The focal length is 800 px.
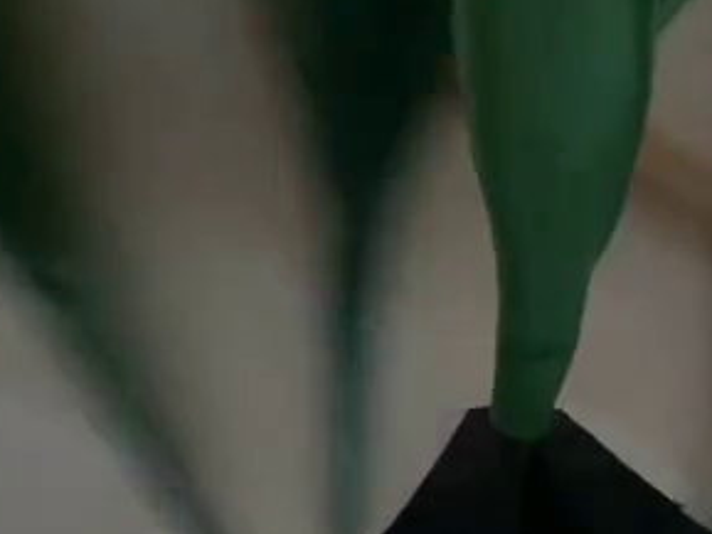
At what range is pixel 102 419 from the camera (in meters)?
0.159

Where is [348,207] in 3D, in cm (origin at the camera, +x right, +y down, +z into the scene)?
(-0.1, -1.0, 14.2)

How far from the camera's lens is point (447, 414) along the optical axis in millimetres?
156

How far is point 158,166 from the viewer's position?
0.141 meters

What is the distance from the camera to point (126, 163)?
14.1 centimetres

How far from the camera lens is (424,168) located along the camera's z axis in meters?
0.139

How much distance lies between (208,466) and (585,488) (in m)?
0.102

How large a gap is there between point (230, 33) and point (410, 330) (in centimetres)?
6.0

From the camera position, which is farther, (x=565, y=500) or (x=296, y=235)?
(x=296, y=235)

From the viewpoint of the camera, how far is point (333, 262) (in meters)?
0.146

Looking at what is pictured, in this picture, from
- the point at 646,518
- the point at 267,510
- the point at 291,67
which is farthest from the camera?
the point at 267,510

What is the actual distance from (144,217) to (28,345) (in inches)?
1.35

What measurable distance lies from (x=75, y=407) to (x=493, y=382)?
0.263 ft

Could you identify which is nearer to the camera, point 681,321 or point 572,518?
point 572,518

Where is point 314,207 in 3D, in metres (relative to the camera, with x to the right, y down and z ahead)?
(-0.007, -0.010, 0.142)

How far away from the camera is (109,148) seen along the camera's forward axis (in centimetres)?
14.0

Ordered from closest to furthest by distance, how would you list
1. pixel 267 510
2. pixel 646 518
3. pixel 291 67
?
pixel 646 518 < pixel 291 67 < pixel 267 510

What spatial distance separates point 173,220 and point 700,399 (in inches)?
4.18

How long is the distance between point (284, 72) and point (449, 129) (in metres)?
0.029

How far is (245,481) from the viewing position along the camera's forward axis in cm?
16.3

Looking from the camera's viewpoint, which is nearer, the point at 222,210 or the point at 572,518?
the point at 572,518

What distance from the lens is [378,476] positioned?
0.529 feet

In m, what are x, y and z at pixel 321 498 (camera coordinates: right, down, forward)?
(-0.007, 0.047, 0.163)
